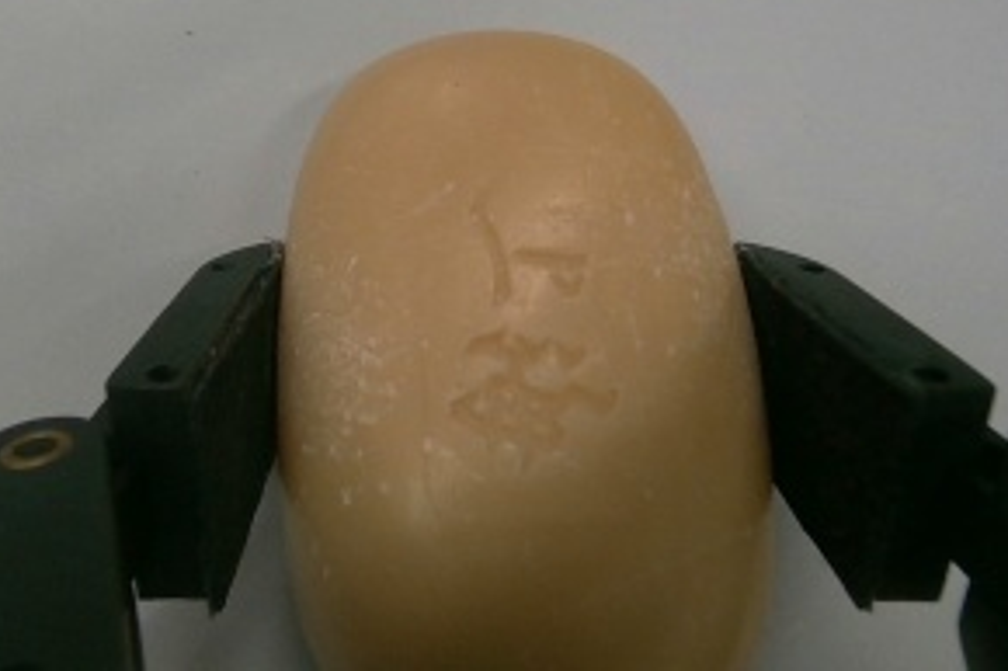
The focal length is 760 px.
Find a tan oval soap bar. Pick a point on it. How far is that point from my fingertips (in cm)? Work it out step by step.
Where the fingertips would meet: pixel (492, 304), depth ≈ 11.4 cm
Tan oval soap bar: pixel (526, 467), depth ≈ 6.8 cm
Forward = object depth - fingertip depth = 6.8 - 11.4 = -4.6 cm
Right of the fingertips ≈ -0.1 cm
Down from the fingertips ≈ 1.2 cm
Distance = sqrt(forward^2 + right^2 + down^2) = sqrt((-4.6)^2 + (-0.1)^2 + 1.2^2) = 4.8 cm
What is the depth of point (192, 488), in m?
0.07
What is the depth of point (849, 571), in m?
0.07
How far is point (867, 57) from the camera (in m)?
0.13
